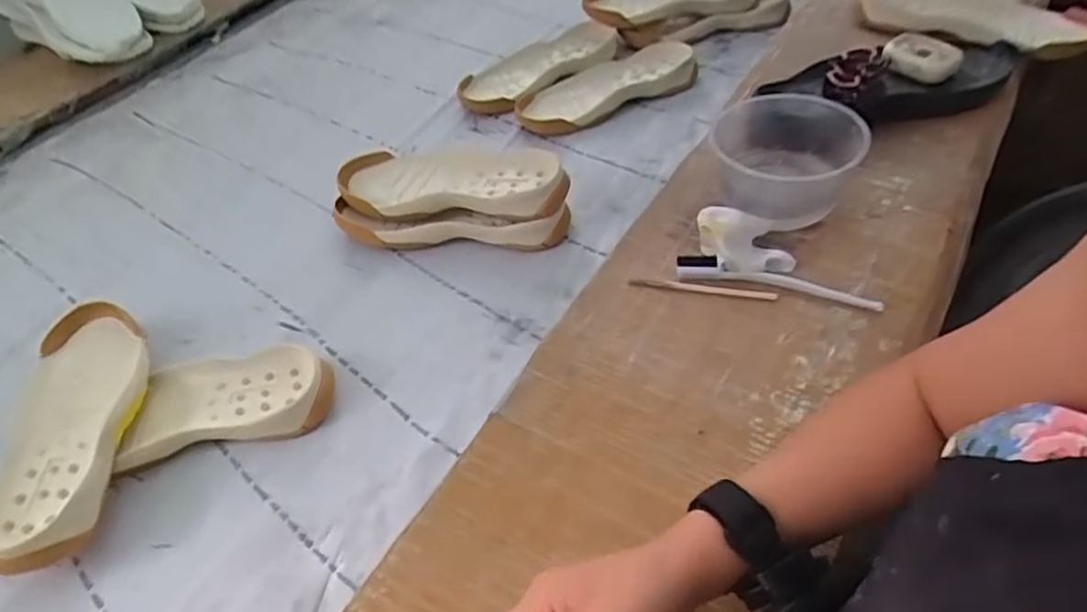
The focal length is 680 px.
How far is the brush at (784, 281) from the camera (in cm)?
59.3
